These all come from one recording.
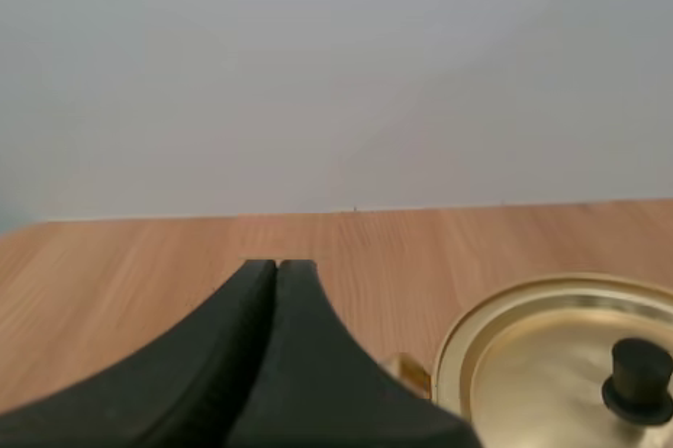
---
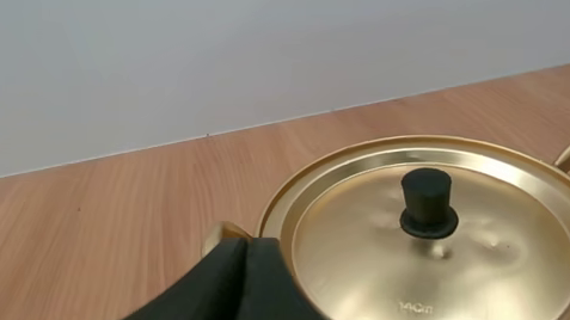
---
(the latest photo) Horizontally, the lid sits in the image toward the right.
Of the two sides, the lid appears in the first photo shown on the right.
